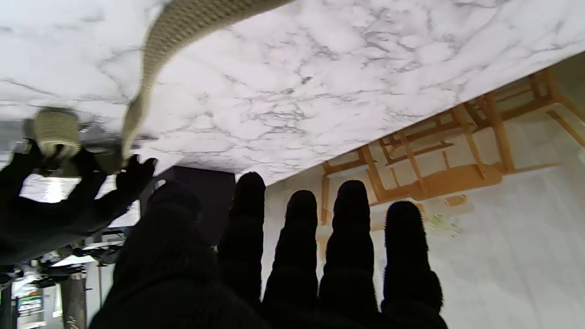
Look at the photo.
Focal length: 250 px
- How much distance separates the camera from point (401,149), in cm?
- 63.1 cm
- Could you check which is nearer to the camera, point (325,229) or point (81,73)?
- point (81,73)
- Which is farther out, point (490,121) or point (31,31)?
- point (490,121)
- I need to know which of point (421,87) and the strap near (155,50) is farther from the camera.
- point (421,87)
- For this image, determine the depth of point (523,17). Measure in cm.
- 23.5 cm
